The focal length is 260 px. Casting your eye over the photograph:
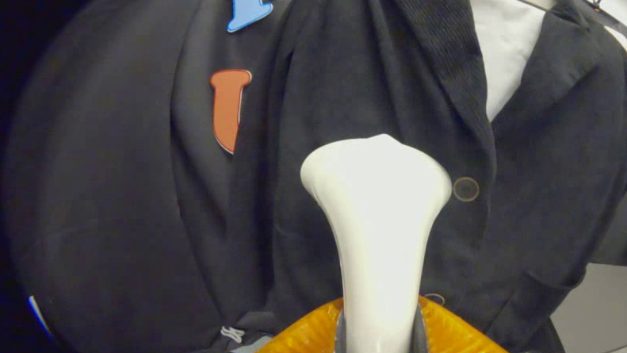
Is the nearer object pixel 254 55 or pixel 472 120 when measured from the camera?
pixel 472 120

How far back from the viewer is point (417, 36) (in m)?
0.157

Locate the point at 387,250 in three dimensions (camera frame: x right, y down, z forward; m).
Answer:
(0.034, 0.041, 0.114)

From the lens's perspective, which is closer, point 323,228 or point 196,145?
point 323,228

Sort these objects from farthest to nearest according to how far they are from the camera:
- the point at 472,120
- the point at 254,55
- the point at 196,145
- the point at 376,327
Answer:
the point at 196,145
the point at 254,55
the point at 472,120
the point at 376,327

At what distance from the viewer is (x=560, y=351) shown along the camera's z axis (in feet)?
0.403

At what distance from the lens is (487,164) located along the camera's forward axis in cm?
15.5

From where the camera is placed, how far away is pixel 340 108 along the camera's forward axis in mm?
190

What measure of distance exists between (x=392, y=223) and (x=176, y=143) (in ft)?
2.953

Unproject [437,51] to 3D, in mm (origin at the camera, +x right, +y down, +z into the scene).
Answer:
(83, -111, 154)

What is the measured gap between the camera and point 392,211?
122 mm

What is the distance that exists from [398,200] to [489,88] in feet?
0.436

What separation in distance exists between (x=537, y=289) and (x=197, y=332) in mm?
1312

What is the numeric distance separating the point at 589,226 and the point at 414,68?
24.6 cm

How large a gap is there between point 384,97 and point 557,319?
416mm

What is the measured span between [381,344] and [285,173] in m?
0.162

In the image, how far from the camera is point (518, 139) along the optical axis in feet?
0.490

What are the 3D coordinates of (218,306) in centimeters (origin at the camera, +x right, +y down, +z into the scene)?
(-52.0, 68.7, 103.2)

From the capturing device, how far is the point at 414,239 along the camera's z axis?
0.117 metres

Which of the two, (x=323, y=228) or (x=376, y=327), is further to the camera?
(x=323, y=228)

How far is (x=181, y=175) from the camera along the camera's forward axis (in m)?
0.854

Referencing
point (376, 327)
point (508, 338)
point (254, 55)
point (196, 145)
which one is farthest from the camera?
point (196, 145)

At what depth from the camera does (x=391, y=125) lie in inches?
7.11
